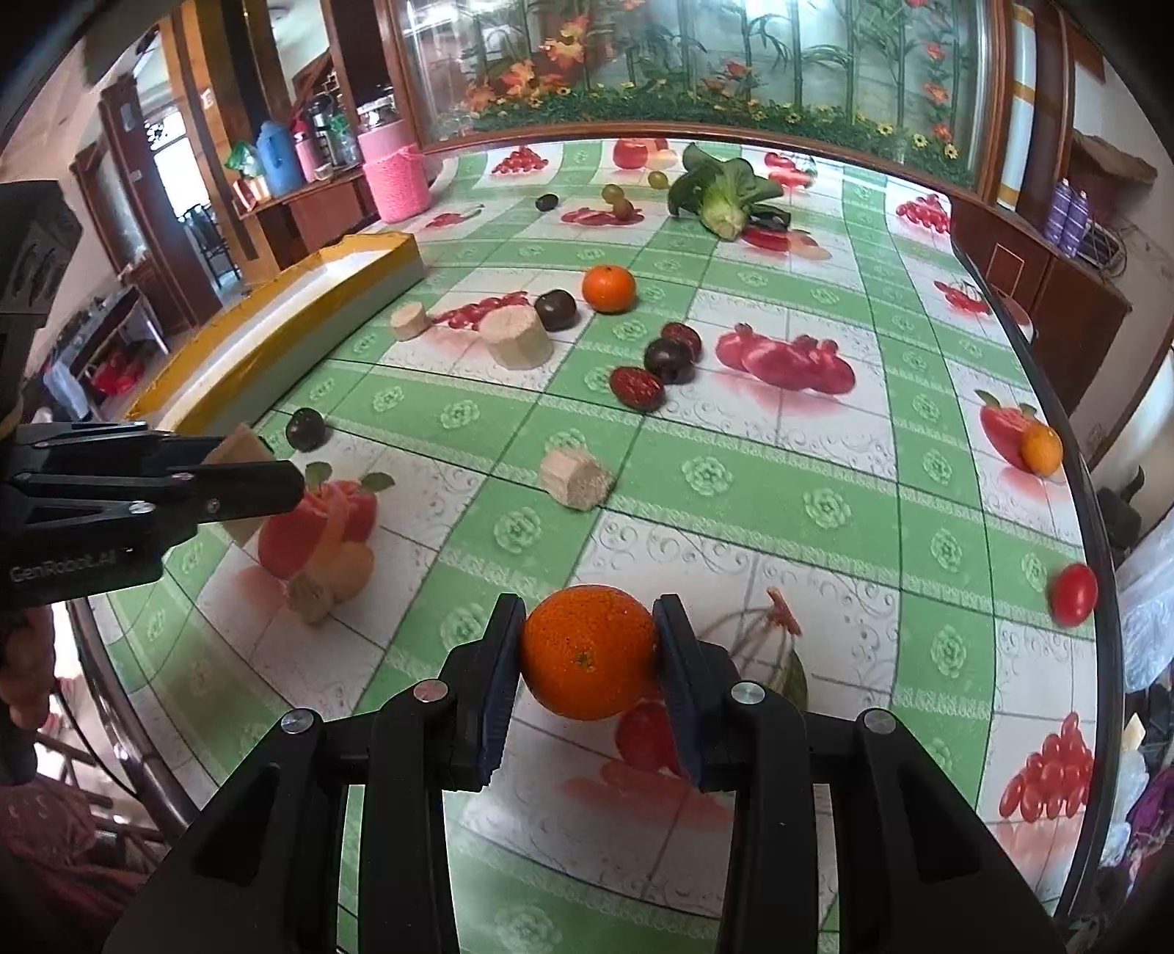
Okay, so there's the orange near (x=588, y=641). Is the beige chunk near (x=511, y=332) closer to the camera than that, or farther? farther
I need to know whether the beige chunk is too wide for fingers that open to 0.02 m. Is it? yep
Image-space vertical direction needed to move the beige chunk onto the orange near (x=588, y=641): up or down? down
